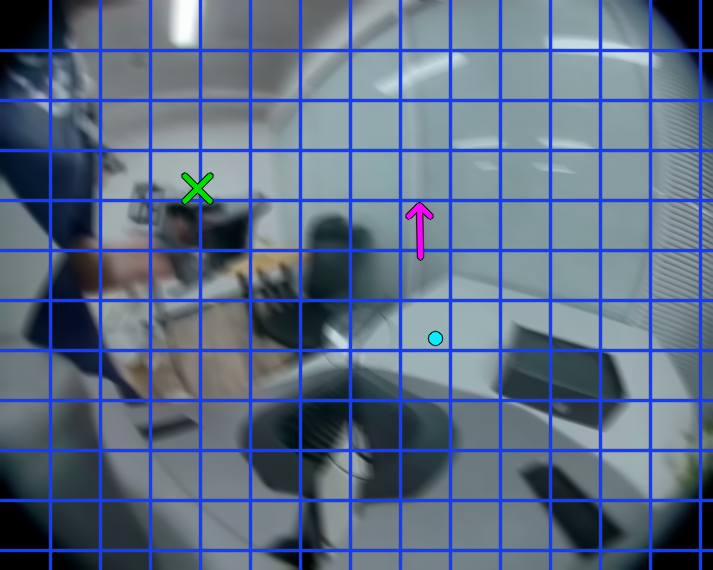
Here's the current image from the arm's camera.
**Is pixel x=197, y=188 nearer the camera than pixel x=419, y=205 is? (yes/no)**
no

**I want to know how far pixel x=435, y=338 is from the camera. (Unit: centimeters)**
45.0 cm

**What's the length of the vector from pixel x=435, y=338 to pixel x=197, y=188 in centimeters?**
289.7 cm

